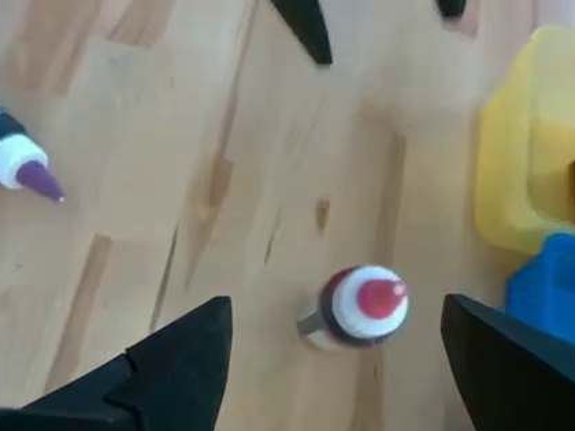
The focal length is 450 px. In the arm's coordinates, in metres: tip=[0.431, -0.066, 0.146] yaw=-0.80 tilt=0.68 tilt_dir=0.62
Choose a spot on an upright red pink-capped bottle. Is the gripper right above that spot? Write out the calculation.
Upright red pink-capped bottle: pixel (359, 307)
Where the gripper would land: (294, 359)
Gap right in the picture: about 0.016 m
Gap up in the picture: about 0.014 m
Picture right, in the arm's axes = (cos(yaw), sin(yaw)) = (cos(-0.80), sin(-0.80)) = (0.697, -0.717)
Picture up, in the arm's axes = (-sin(yaw), cos(yaw)) = (0.717, 0.697)
Move = gap right * picture right + gap up * picture up = 0.016 * (0.697, -0.717) + 0.014 * (0.717, 0.697) = (0.021, -0.002) m
Target = tip + move = (0.431, -0.066) + (0.021, -0.002) = (0.452, -0.068) m
Distance to move = sqrt(0.021^2 + (-0.002)^2) = 0.021 m
Lined up (within 0.02 m)? 0.021 >= 0.02, so no
